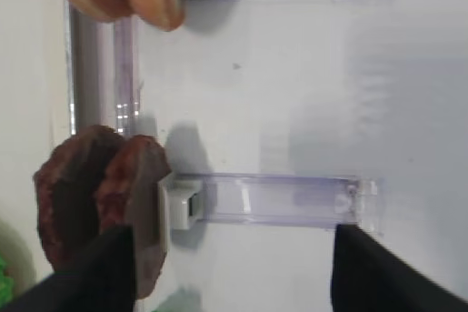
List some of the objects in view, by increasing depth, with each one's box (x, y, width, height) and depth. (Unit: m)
brown toy meat patty: [95, 136, 76, 163]; 0.218 m
brown toy meat patty: [34, 126, 90, 144]; 0.222 m
clear plastic rail: [167, 174, 214, 59]; 0.301 m

